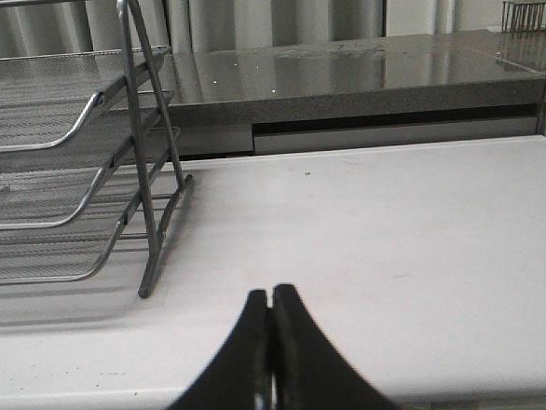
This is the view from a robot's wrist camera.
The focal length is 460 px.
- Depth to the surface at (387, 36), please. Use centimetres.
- 123.6 cm, roughly.
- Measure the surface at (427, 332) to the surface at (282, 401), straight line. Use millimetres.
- I'd say 328 mm.
